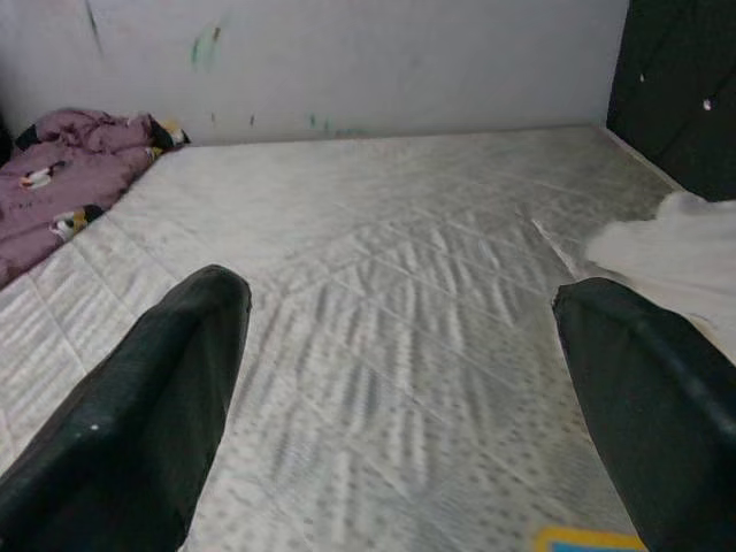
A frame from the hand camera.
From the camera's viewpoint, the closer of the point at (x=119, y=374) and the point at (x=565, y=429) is the point at (x=119, y=374).
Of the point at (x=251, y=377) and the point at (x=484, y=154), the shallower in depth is the point at (x=251, y=377).
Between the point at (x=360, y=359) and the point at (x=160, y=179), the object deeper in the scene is the point at (x=160, y=179).
